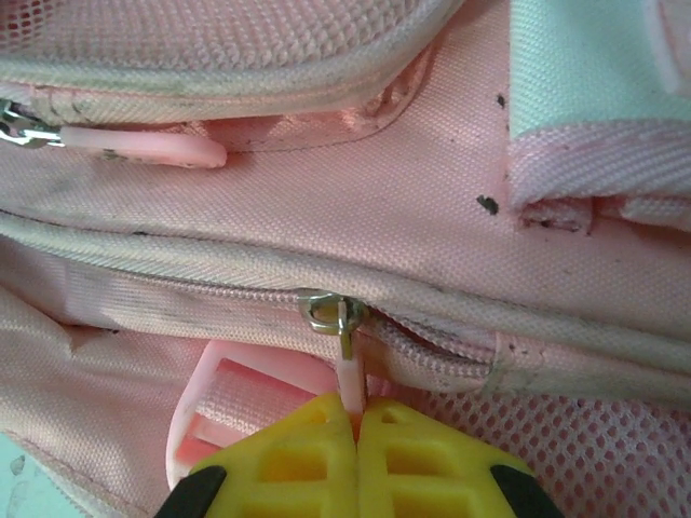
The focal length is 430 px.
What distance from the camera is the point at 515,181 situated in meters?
0.071

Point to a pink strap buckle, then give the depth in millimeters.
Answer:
(232, 405), 86 millimeters

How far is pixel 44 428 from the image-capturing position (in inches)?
3.55

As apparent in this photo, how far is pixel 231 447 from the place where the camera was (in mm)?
69

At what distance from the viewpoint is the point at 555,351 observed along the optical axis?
72 millimetres

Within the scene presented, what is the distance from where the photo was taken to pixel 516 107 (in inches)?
2.92

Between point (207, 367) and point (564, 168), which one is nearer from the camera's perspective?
point (564, 168)

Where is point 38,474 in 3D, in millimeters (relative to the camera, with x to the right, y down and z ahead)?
(-101, 69, 139)

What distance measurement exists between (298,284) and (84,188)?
0.176ft

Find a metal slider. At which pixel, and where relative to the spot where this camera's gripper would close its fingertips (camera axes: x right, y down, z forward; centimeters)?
[327,313], offset (-0.5, -2.5, -1.6)

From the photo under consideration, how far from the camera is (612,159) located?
65mm

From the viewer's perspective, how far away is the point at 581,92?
0.224 feet

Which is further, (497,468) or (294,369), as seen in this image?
(294,369)

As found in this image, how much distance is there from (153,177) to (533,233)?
0.249ft

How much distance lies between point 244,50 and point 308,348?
5.7 centimetres

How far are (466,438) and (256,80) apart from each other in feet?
0.232

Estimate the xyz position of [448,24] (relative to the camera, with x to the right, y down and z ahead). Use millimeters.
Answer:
(21, -49, 86)

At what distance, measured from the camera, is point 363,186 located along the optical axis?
8.2 centimetres
